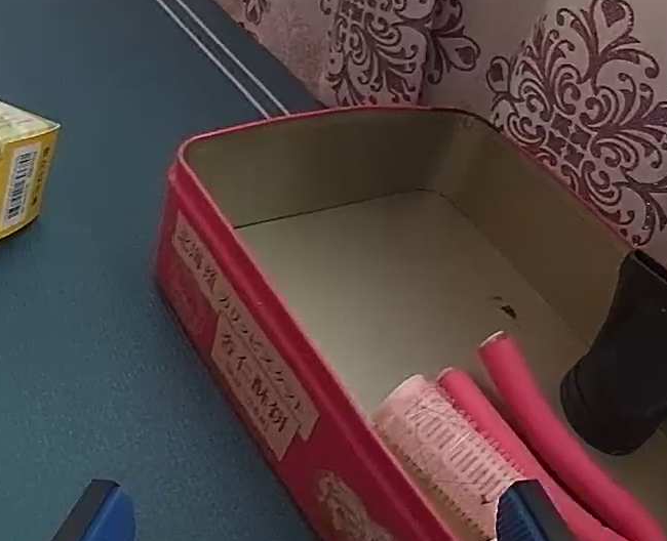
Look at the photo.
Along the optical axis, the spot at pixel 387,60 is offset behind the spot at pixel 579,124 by 6 cm.
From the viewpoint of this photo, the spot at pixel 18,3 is 39 cm away.
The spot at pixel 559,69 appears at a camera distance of 27 cm.
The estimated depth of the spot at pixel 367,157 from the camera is 31 cm.
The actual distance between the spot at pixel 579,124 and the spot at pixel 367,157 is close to 10 cm.
